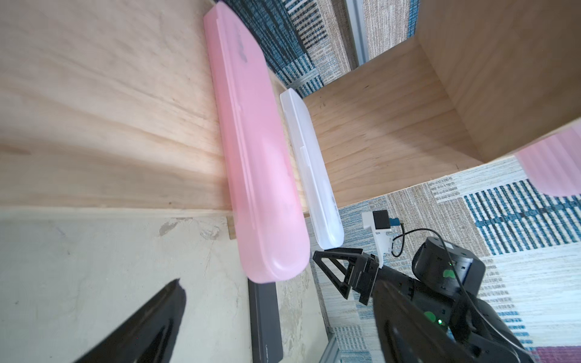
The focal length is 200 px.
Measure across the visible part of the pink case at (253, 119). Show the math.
Actual size ≈ 21.1 cm
Endpoints: (238, 17), (279, 280)
Apparent size = √((279 − 238)² + (280 − 17)²) = 266 px
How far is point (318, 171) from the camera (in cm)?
27.6
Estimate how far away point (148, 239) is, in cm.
28.0
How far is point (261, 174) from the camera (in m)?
0.135
